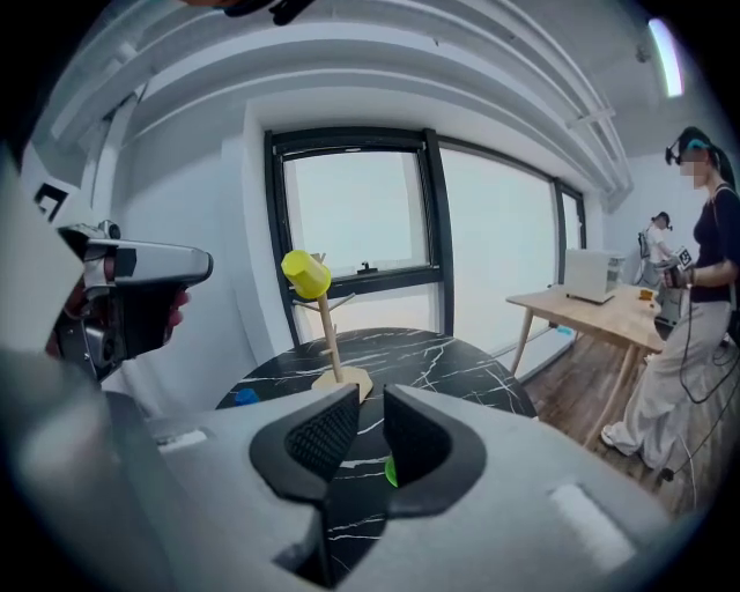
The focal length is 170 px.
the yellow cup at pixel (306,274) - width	52 millimeters
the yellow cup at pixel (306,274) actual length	94 millimeters
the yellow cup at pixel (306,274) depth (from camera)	262 millimeters
